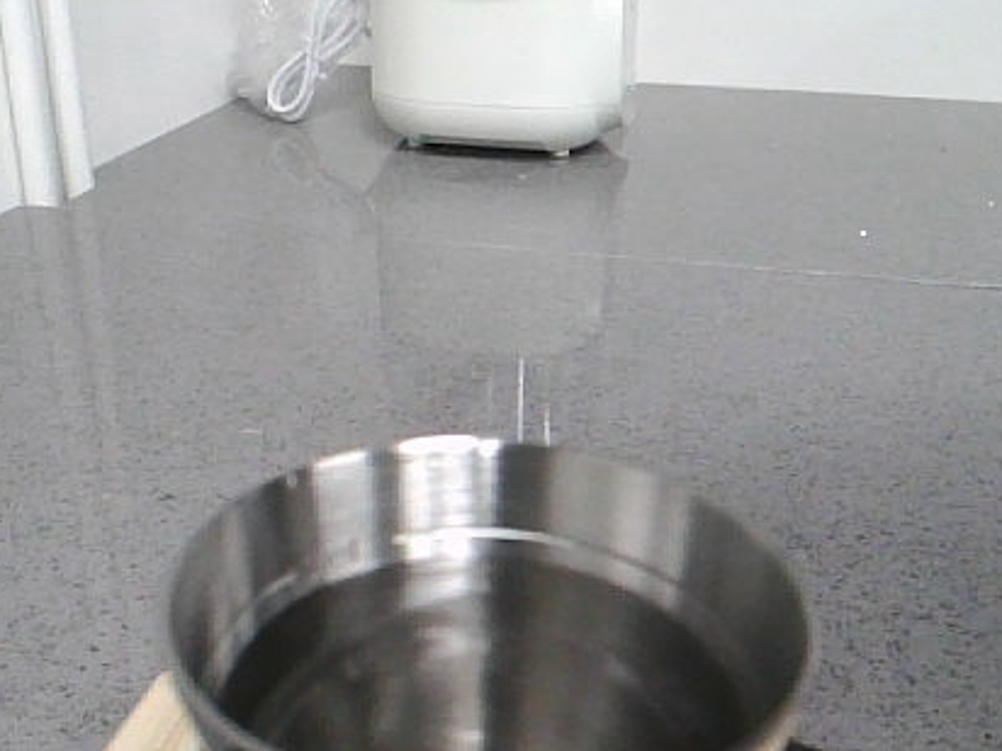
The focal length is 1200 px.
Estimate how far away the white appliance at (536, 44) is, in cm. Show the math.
True span: about 20.7 cm
Edge pixels: (373, 44), (633, 44)
Span in pixels = 633 - 373 = 260 px
Distance from the camera = focal length * true span / span in pixels = 1200 * 20.7 / 260 = 95.5 cm
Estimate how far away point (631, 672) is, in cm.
10.5
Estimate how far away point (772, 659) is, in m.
0.088
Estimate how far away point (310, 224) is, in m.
0.788
